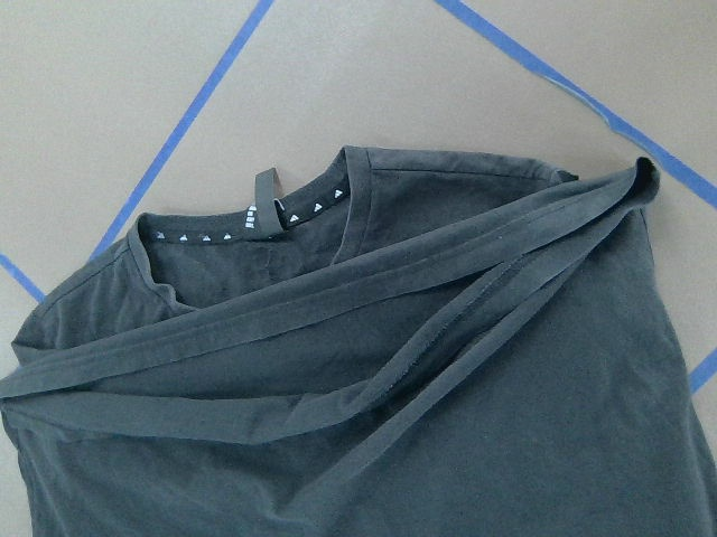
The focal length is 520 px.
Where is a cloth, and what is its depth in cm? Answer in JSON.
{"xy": [444, 357], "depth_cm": 35.4}
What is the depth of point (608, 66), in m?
0.33
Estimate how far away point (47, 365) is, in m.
0.44
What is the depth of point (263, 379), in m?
0.39
